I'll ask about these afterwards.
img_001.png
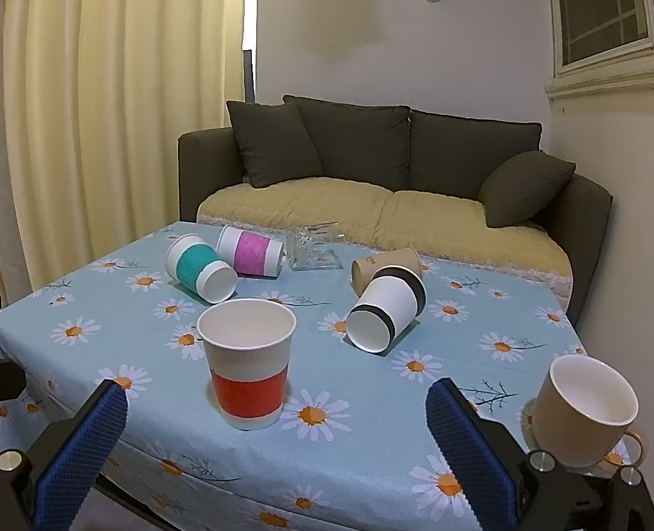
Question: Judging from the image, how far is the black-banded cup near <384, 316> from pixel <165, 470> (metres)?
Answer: 0.266 metres

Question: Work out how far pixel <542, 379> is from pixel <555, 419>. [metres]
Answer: 0.137 metres

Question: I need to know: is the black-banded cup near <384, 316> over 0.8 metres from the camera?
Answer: no

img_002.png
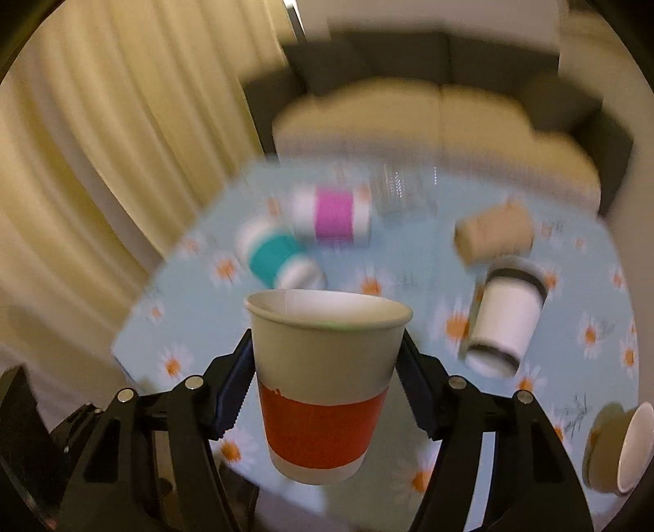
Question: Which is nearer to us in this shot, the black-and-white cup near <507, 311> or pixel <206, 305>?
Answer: the black-and-white cup near <507, 311>

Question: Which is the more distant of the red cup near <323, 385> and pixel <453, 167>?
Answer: pixel <453, 167>

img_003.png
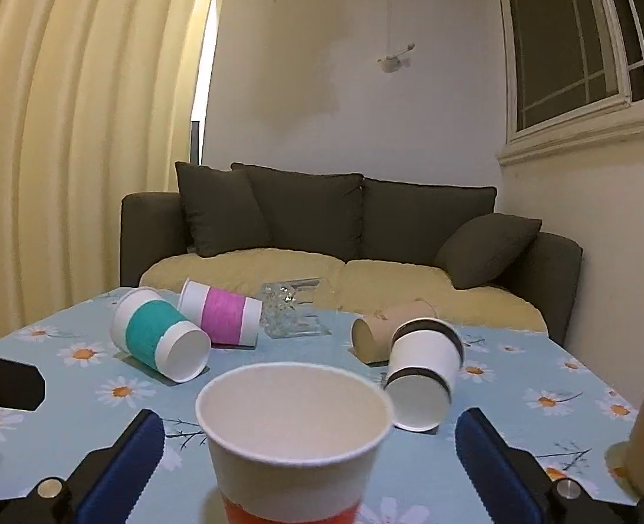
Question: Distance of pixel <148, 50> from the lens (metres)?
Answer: 1.156 metres

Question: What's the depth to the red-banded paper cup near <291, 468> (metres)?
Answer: 0.093 metres

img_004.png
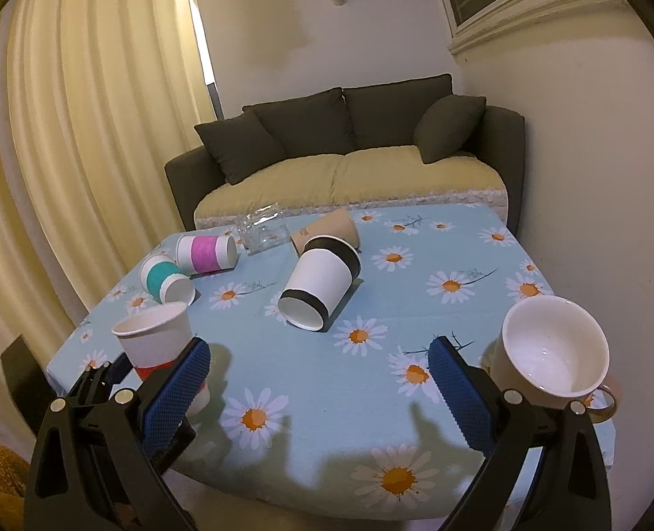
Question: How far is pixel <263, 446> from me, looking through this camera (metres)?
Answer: 0.183 metres

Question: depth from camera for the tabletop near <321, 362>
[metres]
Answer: 0.256 metres

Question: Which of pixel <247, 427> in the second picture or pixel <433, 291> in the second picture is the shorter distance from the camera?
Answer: pixel <247, 427> in the second picture

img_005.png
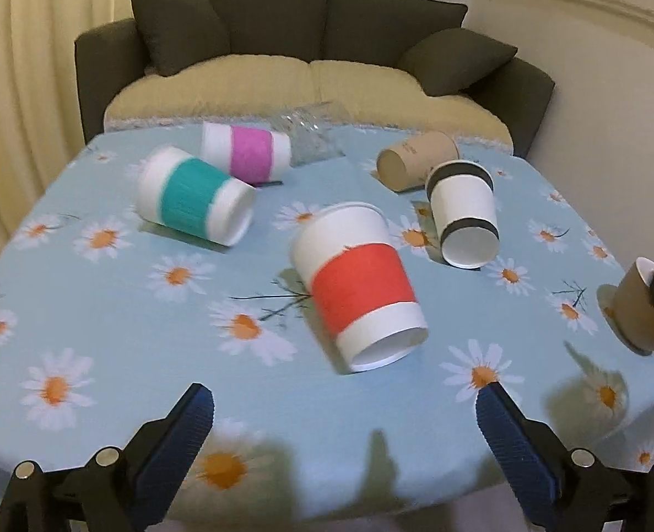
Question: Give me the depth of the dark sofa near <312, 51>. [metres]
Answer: 1.100 metres

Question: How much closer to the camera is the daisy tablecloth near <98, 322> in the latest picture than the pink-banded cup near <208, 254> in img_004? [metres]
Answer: 0.197 metres

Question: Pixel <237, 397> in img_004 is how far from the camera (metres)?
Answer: 0.230 metres

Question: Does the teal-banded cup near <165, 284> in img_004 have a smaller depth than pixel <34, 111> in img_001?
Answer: yes

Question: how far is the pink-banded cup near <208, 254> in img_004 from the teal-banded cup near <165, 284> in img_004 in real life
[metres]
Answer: 0.092 metres

